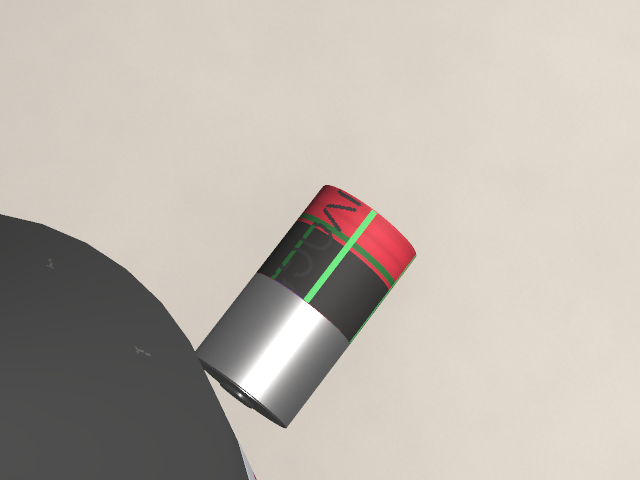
From the camera, the battery located at x=305, y=305 is more distant than the spot at x=90, y=332 by 0.226 m.
As the crow flies, the battery located at x=305, y=305 to the spot at x=306, y=399 is 0.028 m.
The spot at x=306, y=399 has a depth from the camera of 0.488 m.
The z-distance from the camera to the spot at x=381, y=444 is 0.504 m.
Between the spot at x=111, y=430 and the spot at x=326, y=376, the one closer to the camera is the spot at x=111, y=430.
